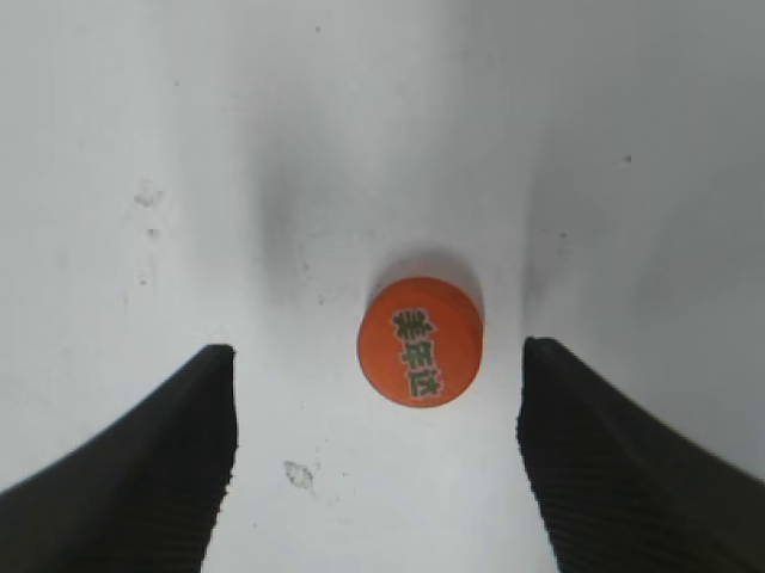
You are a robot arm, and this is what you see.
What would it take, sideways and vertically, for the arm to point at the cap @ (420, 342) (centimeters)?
0.9 cm right and 0.7 cm up, roughly.
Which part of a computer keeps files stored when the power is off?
The storage drive, such as an SSD
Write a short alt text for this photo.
A small round orange cap with dark lettering lies on a scuffed pale surface between two dark gripper fingers.
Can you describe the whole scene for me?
The view looks down on a pale grey-white surface with scattered dark specks and scuff marks. A round orange object printed with dark characters sits near the middle, and two blurry dark gripper fingers reach in from the lower left and lower right. Soft shadows fall across the surface.
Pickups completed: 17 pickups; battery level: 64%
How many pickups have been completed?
17 pickups have been completed.
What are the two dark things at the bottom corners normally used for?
They look like gripper fingers, which are used for grasping and holding objects.
